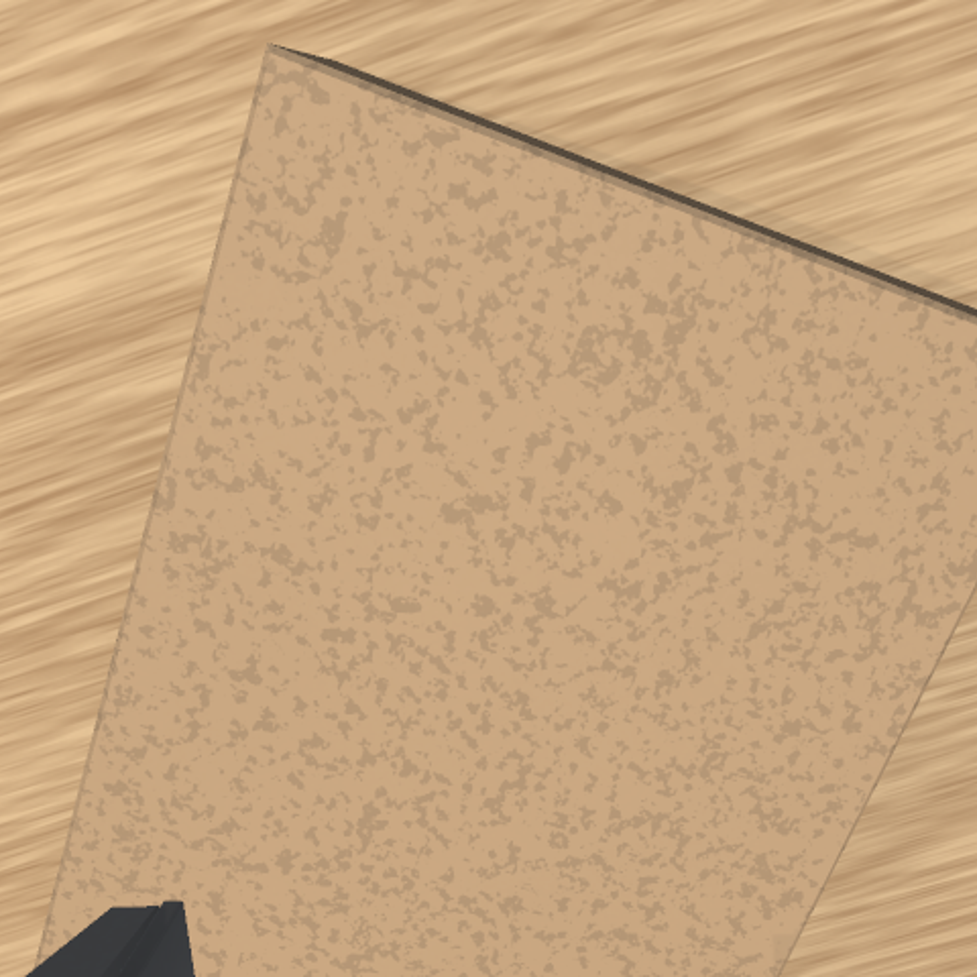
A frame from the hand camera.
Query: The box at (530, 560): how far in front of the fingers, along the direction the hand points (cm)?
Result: 3.2cm.
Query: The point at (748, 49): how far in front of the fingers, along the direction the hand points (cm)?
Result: 6.0cm.
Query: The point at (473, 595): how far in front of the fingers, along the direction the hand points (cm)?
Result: 3.2cm.
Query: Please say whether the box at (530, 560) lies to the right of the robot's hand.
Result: No.
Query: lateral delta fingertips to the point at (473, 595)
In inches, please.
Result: 1.1in to the left.
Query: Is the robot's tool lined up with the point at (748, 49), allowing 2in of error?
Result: No.
